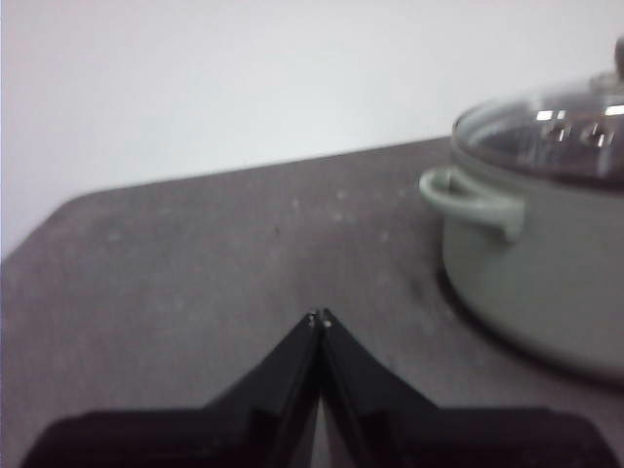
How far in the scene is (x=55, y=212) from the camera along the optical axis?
2.267ft

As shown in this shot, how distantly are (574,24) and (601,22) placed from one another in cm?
4.8

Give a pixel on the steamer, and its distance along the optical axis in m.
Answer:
(526,264), 0.253 m

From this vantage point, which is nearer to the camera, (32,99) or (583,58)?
(32,99)

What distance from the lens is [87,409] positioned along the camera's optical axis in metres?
0.314

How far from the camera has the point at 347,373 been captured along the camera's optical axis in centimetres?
9.1

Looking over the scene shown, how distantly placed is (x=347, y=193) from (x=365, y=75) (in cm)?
25.2

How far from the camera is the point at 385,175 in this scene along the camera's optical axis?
650mm

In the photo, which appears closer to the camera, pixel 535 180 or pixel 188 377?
pixel 535 180

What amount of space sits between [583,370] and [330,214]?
1.121 feet

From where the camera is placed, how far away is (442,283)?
1.295ft

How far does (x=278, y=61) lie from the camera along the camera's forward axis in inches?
28.18

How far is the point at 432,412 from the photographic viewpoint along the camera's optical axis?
5.7 cm

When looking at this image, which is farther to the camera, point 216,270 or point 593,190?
point 216,270

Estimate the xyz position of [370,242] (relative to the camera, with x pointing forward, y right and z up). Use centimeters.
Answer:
(47.9, 5.6, -0.8)

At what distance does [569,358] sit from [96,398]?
0.317 meters

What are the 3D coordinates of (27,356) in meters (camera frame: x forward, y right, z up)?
(0.375, -0.246, -0.103)

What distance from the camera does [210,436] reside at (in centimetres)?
5.3
